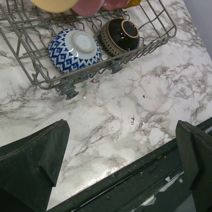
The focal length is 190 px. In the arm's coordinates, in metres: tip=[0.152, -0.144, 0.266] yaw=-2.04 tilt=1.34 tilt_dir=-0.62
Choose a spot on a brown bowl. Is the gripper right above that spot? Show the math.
Brown bowl: pixel (120, 36)
Going straight down, the gripper lands at: (49, 161)
Offset right in the picture ≈ 0.103 m
Offset up in the picture ≈ 0.293 m
Picture right, in the arm's axes = (cos(yaw), sin(yaw)) = (cos(-2.04), sin(-2.04)) = (-0.452, -0.892)
Picture up, in the arm's axes = (-sin(yaw), cos(yaw)) = (0.892, -0.452)
Move = offset right × picture right + offset up × picture up = 0.103 × (-0.452, -0.892) + 0.293 × (0.892, -0.452) = (0.215, -0.224) m
Goal = tip + move = (0.152, -0.144) + (0.215, -0.224) = (0.367, -0.368) m
Distance to move = √(0.215² + (-0.224)²) = 0.310 m
Lined up (within 0.02 m)? 0.310 ≥ 0.02, so no
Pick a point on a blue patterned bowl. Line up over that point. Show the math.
Blue patterned bowl: pixel (74, 49)
Going straight down, the gripper lands at: (49, 161)
Offset right in the picture ≈ -0.001 m
Offset up in the picture ≈ 0.208 m
Picture right, in the arm's axes = (cos(yaw), sin(yaw)) = (cos(-2.04), sin(-2.04)) = (-0.452, -0.892)
Picture up, in the arm's axes = (-sin(yaw), cos(yaw)) = (0.892, -0.452)
Move = offset right × picture right + offset up × picture up = -0.001 × (-0.452, -0.892) + 0.208 × (0.892, -0.452) = (0.186, -0.093) m
Goal = tip + move = (0.152, -0.144) + (0.186, -0.093) = (0.338, -0.237) m
Distance to move = √(0.186² + (-0.093)²) = 0.208 m
Lined up already (within 0.02 m)? 0.208 ≥ 0.02, so no
